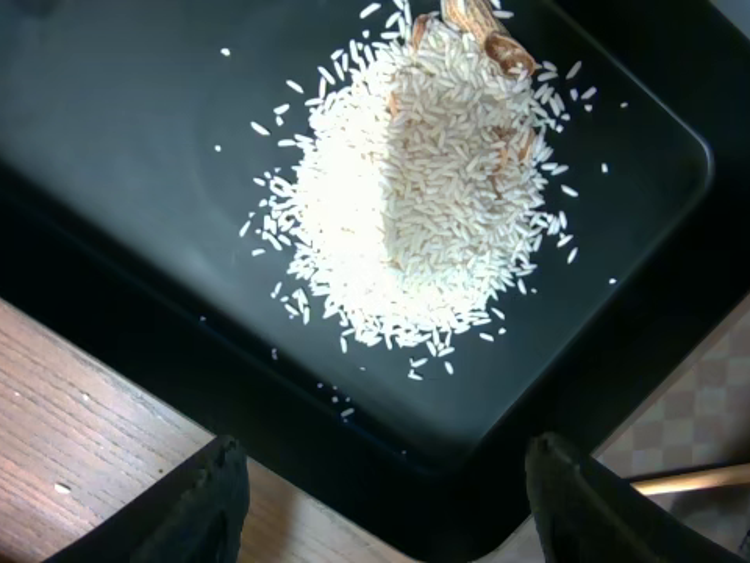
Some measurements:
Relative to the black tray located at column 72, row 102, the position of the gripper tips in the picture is lower.
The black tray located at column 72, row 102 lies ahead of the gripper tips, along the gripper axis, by 11 centimetres.
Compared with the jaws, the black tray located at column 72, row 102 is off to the left.
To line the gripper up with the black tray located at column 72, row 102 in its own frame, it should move 11 centimetres left and 5 centimetres up.
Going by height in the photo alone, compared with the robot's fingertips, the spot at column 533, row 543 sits lower.
